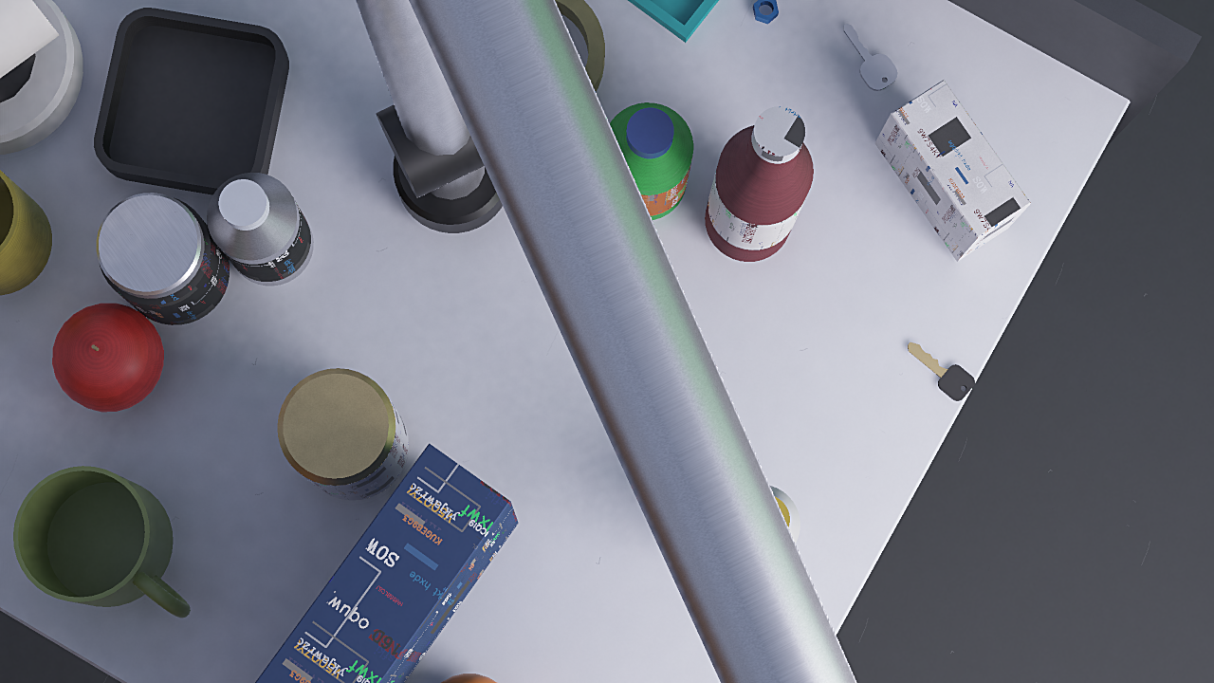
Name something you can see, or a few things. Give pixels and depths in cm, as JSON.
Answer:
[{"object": "jar", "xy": [162, 258], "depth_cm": 134.3}, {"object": "mug", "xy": [96, 540], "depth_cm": 141.0}]

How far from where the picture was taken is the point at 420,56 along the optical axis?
1171mm

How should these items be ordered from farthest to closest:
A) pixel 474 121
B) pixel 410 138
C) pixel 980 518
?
pixel 980 518, pixel 410 138, pixel 474 121

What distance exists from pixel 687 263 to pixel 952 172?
19.3 centimetres

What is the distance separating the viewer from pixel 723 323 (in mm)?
1443

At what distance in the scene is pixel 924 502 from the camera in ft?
6.821

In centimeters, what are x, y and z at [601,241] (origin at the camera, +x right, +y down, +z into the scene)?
(-0.2, -3.4, 72.8)

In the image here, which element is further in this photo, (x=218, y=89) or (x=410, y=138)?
(x=218, y=89)

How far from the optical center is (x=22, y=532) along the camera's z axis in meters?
1.346

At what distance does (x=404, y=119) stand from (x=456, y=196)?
0.491 feet

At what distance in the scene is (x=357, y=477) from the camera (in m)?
1.315

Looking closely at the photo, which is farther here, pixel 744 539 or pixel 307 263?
pixel 307 263

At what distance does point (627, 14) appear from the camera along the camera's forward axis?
1.479m

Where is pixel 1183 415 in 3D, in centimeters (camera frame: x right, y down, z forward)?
(57.2, 7.3, 209.7)

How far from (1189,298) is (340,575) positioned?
1.156 m

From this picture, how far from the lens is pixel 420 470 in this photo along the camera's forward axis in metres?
1.259

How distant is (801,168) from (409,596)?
351 mm

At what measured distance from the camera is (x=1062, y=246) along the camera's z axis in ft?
6.966
